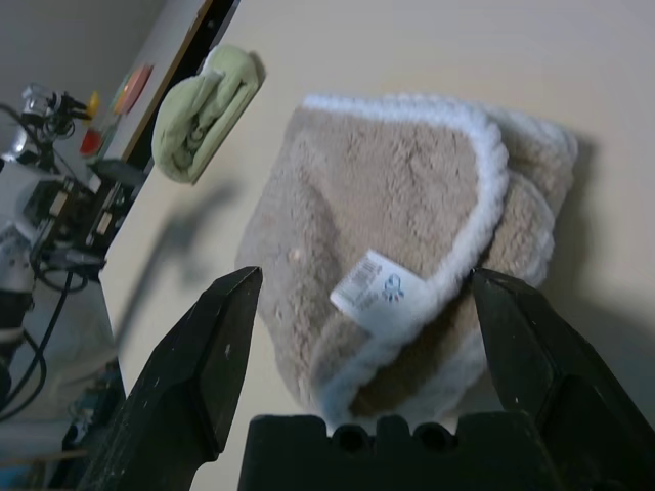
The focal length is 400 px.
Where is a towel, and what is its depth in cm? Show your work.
Position in the image: (203, 106)
Edge pixels: (161, 168), (240, 50)
Size in the image = √((240 − 161)² + (168 − 50)²) = 142 px
Physical size ≈ 17.3 cm
Distance = focal length × physical size / size in the image = 400 × 17.3 / 142 = 48.7 cm
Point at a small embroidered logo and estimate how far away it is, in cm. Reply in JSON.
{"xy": [392, 292], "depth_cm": 13.5}
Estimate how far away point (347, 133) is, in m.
0.178
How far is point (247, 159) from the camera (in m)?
0.390
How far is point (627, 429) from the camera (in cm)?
6.5
